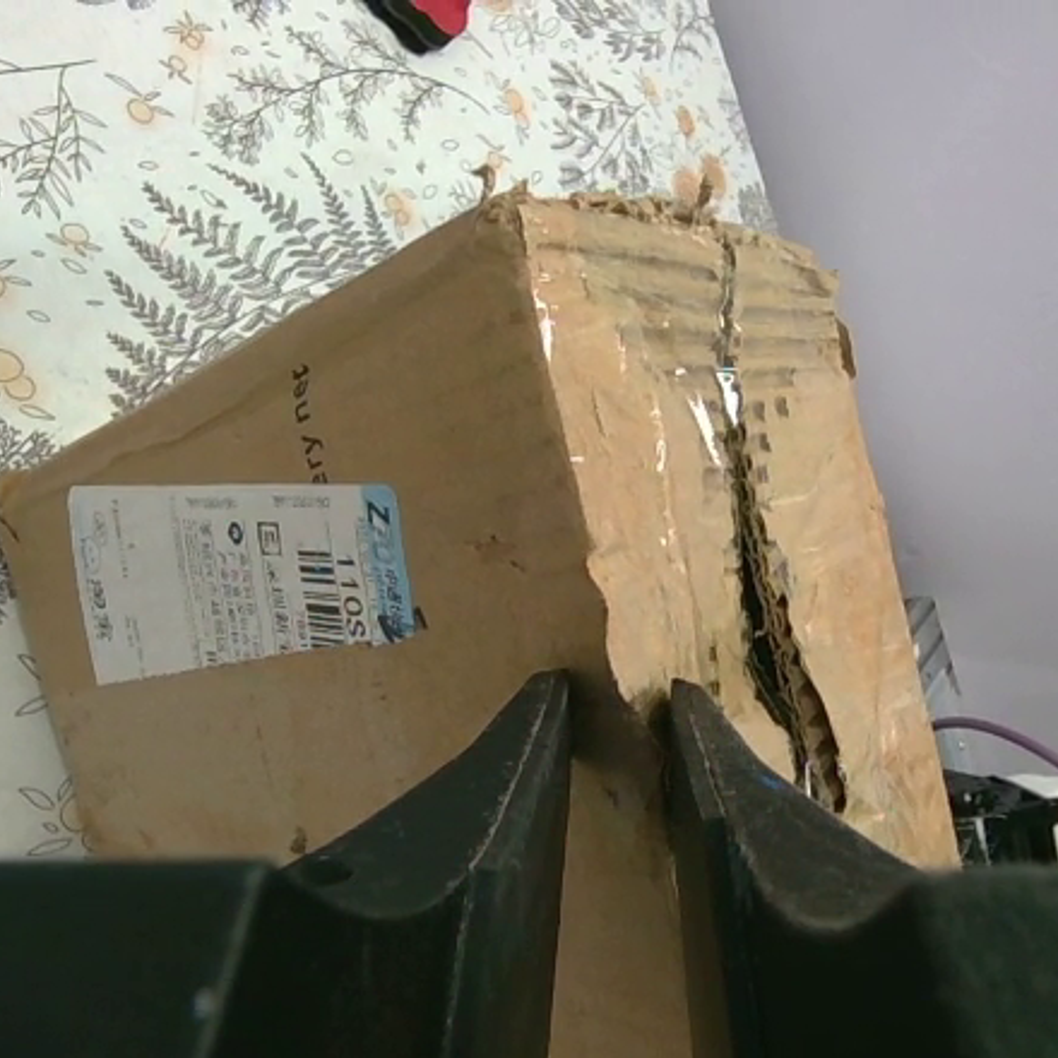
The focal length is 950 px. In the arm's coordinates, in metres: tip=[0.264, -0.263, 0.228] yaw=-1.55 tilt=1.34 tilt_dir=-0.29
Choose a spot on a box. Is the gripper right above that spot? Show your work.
Box: pixel (595, 395)
Spot straight below the gripper: (102, 774)
Error right in the picture: about -0.020 m (as if seen from straight overhead; perspective puts the point's pixel right of the landing spot)
Error up in the picture: about 0.041 m
Picture right, in the arm's axes = (cos(yaw), sin(yaw)) = (cos(-1.55), sin(-1.55)) = (0.021, -1.000)
Picture up, in the arm's axes = (-sin(yaw), cos(yaw)) = (1.000, 0.021)
Move = error right * picture right + error up * picture up = -0.020 * (0.021, -1.000) + 0.041 * (1.000, 0.021) = (0.041, 0.021) m
Target = tip + move = (0.264, -0.263) + (0.041, 0.021) = (0.305, -0.242) m
Length of the move = sqrt(0.041^2 + 0.021^2) = 0.046 m
Lined up (within 0.02 m)? 0.046 >= 0.02, so no
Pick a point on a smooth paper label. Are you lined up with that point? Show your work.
Smooth paper label: pixel (200, 575)
Spot straight below the gripper: (102, 774)
Error right in the picture: about -0.026 m (as if seen from straight overhead; perspective puts the point's pixel right of the landing spot)
Error up in the picture: about 0.032 m
Picture right, in the arm's axes = (cos(yaw), sin(yaw)) = (cos(-1.55), sin(-1.55)) = (0.021, -1.000)
Picture up, in the arm's axes = (-sin(yaw), cos(yaw)) = (1.000, 0.021)
Move = error right * picture right + error up * picture up = -0.026 * (0.021, -1.000) + 0.032 * (1.000, 0.021) = (0.031, 0.027) m
Target = tip + move = (0.264, -0.263) + (0.031, 0.027) = (0.295, -0.236) m
Length of the move = sqrt(0.031^2 + 0.027^2) = 0.041 m
Lined up (within 0.02 m)? 0.041 >= 0.02, so no
